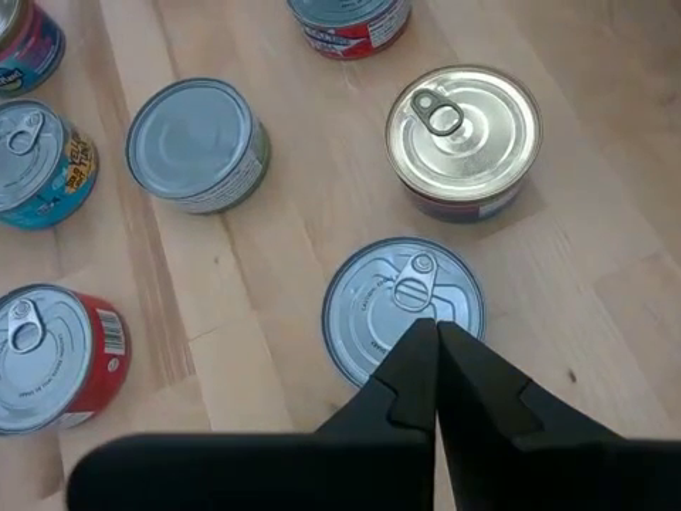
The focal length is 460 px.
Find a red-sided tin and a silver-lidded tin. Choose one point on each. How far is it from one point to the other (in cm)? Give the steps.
Red-sided tin: pixel (43, 366), depth ≈ 26.2 cm
Silver-lidded tin: pixel (405, 281), depth ≈ 24.6 cm
Gap across the image ≈ 21.4 cm
Depth gap = 26.2 - 24.6 = 1.6 cm
Total distance = sqrt(gap across the image^2 + depth gap^2) = sqrt(21.4^2 + 1.6^2) = 21.5 cm
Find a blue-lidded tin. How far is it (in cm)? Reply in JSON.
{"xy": [23, 161], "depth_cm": 30.6}
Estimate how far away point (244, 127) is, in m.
0.286
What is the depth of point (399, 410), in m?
0.063
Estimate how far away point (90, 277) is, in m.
0.308
